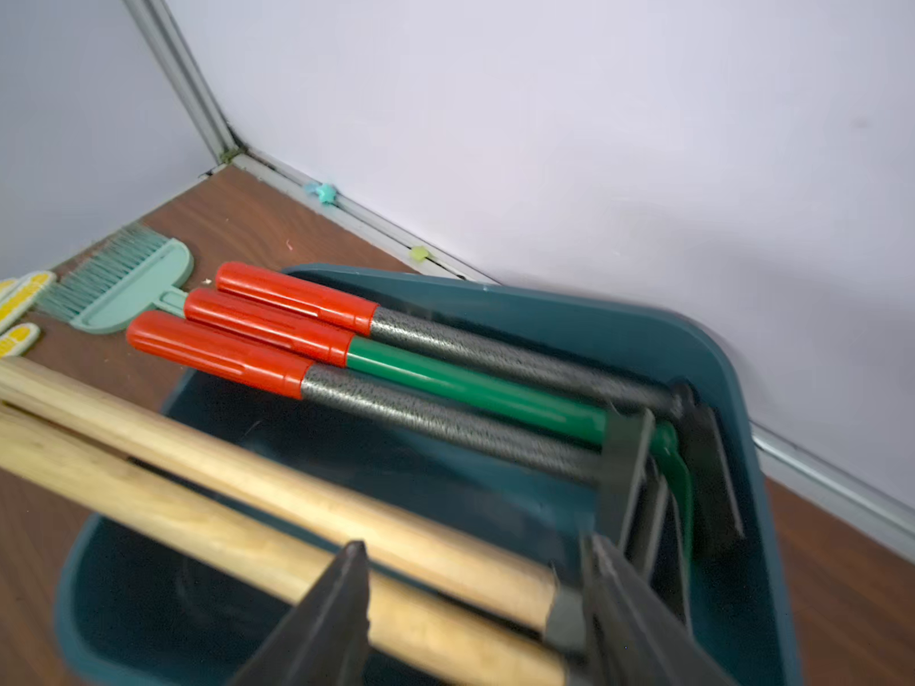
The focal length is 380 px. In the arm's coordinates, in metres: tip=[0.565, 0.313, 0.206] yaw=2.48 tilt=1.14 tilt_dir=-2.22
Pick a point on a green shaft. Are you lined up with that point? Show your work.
Green shaft: at (546, 410)
Going straight down, the gripper lands at: (473, 615)
Gap right in the picture ≈ 0.047 m
Gap up in the picture ≈ 0.104 m
Picture right, in the arm's axes = (cos(yaw), sin(yaw)) = (cos(2.48), sin(2.48)) = (-0.789, 0.614)
Picture up, in the arm's axes = (-sin(yaw), cos(yaw)) = (-0.614, -0.789)
Move = gap right × picture right + gap up × picture up = 0.047 × (-0.789, 0.614) + 0.104 × (-0.614, -0.789) = (-0.101, -0.053) m
Goal = tip + move = (0.565, 0.313) + (-0.101, -0.053) = (0.464, 0.260) m
Length of the move = √((-0.101)² + (-0.053)²) = 0.114 m
Lined up (within 0.02 m)? 0.114 ≥ 0.02, so no
